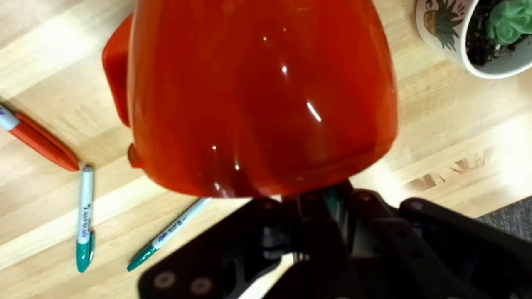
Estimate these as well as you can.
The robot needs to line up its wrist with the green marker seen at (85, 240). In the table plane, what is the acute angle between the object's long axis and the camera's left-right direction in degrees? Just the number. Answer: 71
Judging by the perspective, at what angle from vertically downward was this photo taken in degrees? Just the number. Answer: 38
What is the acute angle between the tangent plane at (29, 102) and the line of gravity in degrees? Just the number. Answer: 90
